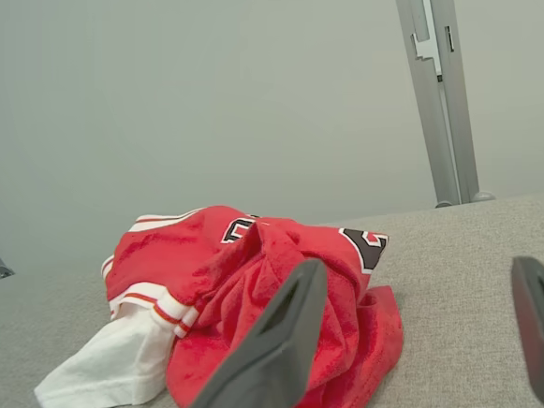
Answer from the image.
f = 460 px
The depth at the point at x=492, y=383 is twenty-two centimetres.
Depth-wise, of the point at x=317, y=35 and the point at x=210, y=313, the nearer is the point at x=210, y=313.
The depth at the point at x=311, y=310 is nine centimetres.
Comparing the point at x=220, y=165 with the point at x=327, y=244, the nearer to the camera is the point at x=327, y=244.
The point at x=130, y=95 has a depth from the camera of eighty-seven centimetres.
The straight-line distance between the point at x=327, y=244 and the point at x=210, y=313 is nine centimetres.
